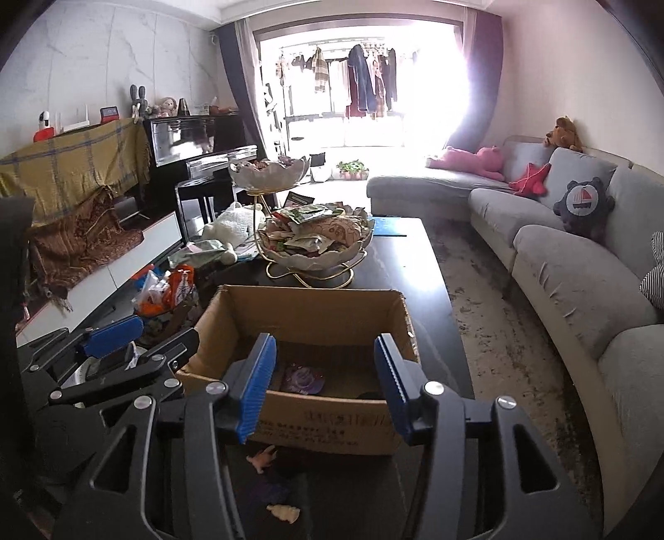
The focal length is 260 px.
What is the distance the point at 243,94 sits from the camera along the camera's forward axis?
84.97 inches

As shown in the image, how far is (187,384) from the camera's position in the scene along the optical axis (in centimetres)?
20.2

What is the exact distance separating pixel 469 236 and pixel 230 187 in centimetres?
193.6

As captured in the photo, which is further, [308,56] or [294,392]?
[308,56]

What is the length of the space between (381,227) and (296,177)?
43.6cm

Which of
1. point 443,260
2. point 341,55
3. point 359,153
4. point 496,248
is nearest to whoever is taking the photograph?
point 496,248

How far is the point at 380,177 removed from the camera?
1730 mm

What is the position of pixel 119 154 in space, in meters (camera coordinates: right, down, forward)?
(-1.353, -0.766, 1.142)

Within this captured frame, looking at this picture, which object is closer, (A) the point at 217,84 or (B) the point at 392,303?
(B) the point at 392,303

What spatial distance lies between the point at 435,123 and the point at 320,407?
10.747 feet

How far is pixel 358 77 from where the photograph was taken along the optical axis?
248.4 centimetres

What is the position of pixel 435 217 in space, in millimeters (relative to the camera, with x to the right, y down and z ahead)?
(818, -396, 1738)

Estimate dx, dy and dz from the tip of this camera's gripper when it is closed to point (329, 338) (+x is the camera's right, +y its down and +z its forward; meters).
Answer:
(0.005, 0.053, 0.200)

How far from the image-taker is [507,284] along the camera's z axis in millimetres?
1064

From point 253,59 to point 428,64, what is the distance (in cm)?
199.7

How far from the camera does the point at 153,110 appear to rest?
139.6 centimetres

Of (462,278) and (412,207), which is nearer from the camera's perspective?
(462,278)

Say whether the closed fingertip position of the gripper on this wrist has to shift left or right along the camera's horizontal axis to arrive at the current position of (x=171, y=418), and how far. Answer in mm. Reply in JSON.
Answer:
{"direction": "left", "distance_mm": 49}

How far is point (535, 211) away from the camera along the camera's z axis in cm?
100.2

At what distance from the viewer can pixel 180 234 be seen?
1636mm

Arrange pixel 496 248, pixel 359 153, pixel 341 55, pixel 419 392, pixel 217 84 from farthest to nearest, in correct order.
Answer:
1. pixel 359 153
2. pixel 341 55
3. pixel 217 84
4. pixel 496 248
5. pixel 419 392

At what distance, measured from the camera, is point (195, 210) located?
2.137 metres

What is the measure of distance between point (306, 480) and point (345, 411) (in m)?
0.148

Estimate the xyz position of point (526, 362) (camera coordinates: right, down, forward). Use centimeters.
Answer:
(78.6, 35.6, 71.7)

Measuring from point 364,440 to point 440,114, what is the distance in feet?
10.560

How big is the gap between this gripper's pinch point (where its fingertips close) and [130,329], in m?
0.145

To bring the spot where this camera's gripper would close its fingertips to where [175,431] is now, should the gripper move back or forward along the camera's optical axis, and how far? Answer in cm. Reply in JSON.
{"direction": "back", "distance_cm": 7.1}
